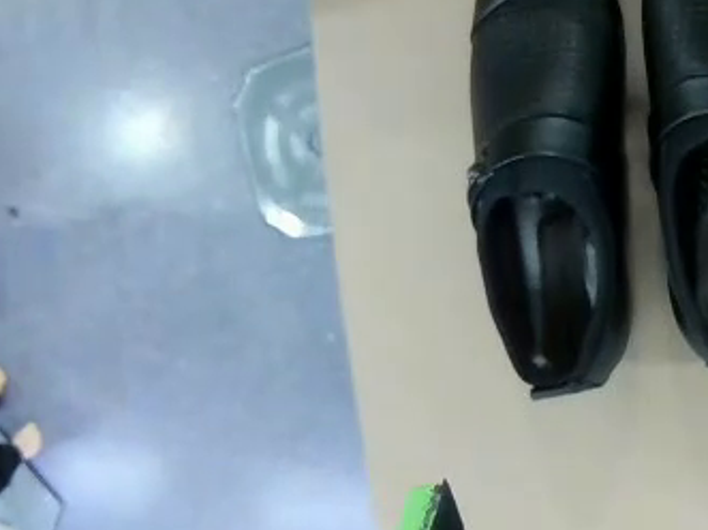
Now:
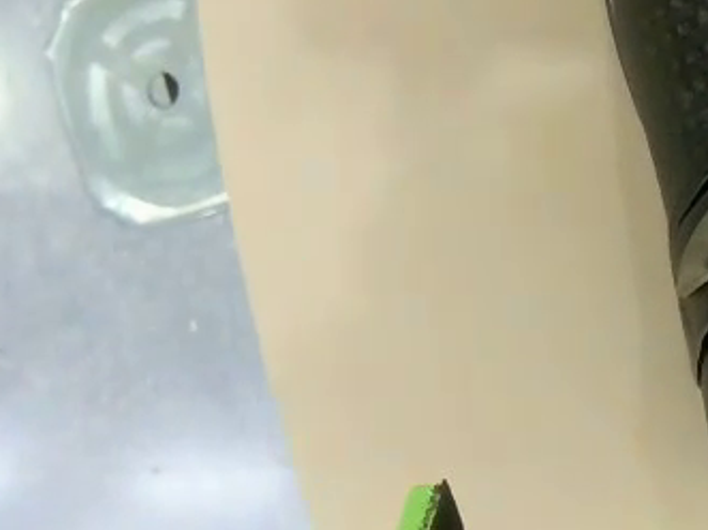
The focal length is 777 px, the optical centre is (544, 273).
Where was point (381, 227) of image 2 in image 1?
[393, 191]
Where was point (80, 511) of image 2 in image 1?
[211, 489]
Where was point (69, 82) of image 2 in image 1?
[250, 128]
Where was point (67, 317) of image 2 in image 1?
[224, 320]
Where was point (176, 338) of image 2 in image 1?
[314, 345]
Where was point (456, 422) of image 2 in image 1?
[422, 287]
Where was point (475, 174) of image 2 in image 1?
[432, 168]
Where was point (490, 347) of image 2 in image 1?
[437, 249]
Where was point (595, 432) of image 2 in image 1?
[485, 297]
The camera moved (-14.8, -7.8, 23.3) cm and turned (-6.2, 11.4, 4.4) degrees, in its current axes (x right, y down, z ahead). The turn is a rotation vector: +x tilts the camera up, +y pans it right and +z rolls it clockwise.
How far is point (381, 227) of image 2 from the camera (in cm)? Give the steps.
Same point in image 1: (393, 191)
Lens distortion: small
Without the rotation = (393, 191) rotated by (6.2, -11.4, -4.4) degrees = (210, 116)
Parallax in x = 210 - 381 = -171 px
Pixels from centre = 210 - 544 = -334 px
Depth = (focal length * move right - pixels from centre * move ahead) / parallax = (777 * (-14.8) - (-334) * 23.3) / (-171) = (-11499.6 - (-7782.2)) / (-171) = -3717.4 / (-171) = 21.7 cm
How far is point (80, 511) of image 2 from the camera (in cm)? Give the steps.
Same point in image 1: (211, 489)
Lens distortion: too large to triangulate
Estimated depth: about 141.5 cm
